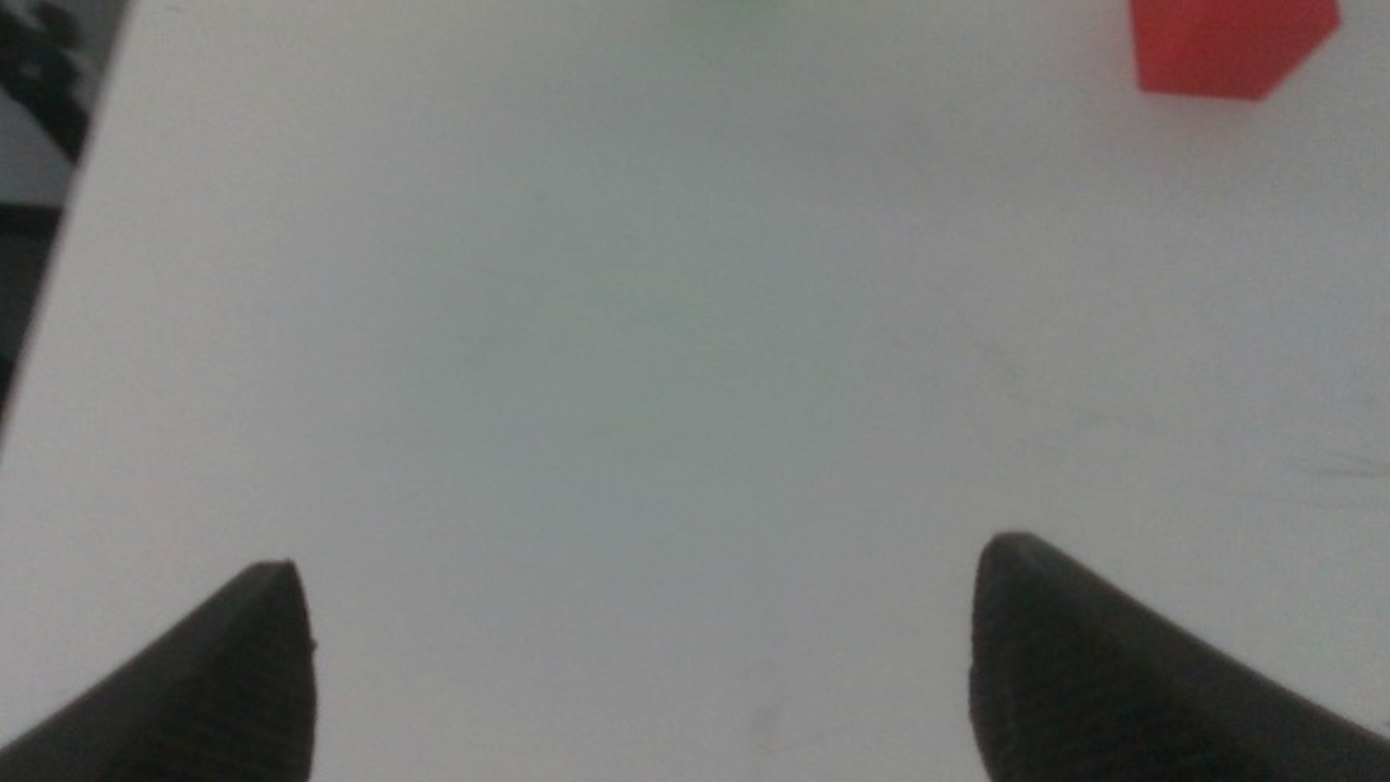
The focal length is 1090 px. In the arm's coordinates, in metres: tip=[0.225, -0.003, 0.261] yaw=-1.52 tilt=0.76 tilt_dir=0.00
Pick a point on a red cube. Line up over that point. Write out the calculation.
Red cube: pixel (1231, 3)
Going straight down, the gripper lands at: (617, 722)
Gap right in the image ≈ 0.223 m
Gap up in the image ≈ 0.230 m
Image right, in the arm's axes = (cos(yaw), sin(yaw)) = (cos(-1.52), sin(-1.52)) = (0.051, -0.999)
Image up, in the arm's axes = (-sin(yaw), cos(yaw)) = (0.999, 0.051)
Move = gap right · image right + gap up · image up = 0.223 · (0.051, -0.999) + 0.230 · (0.999, 0.051) = (0.241, -0.211) m
Goal = tip + move = (0.225, -0.003) + (0.241, -0.211) = (0.466, -0.214) m
Distance to move = √(0.241² + (-0.211)²) = 0.320 m
Lined up to begin with (within 0.02 m)? 0.320 ≥ 0.02, so no
